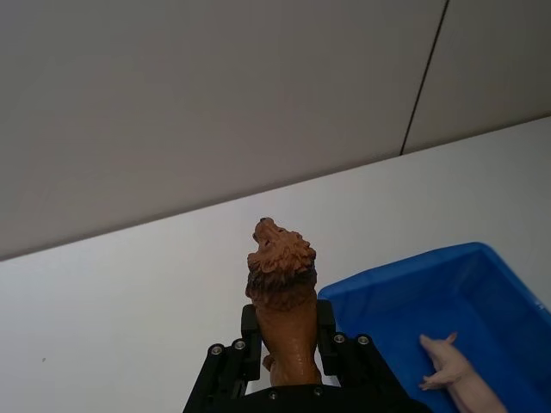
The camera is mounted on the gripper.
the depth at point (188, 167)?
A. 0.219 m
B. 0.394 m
B.
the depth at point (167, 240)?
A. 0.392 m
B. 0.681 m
A.
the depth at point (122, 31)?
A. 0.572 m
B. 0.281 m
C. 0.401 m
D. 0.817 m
B.
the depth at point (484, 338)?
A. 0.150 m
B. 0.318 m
B.
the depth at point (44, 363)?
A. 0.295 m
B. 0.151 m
A.
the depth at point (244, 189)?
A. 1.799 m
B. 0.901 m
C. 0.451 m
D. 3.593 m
C.
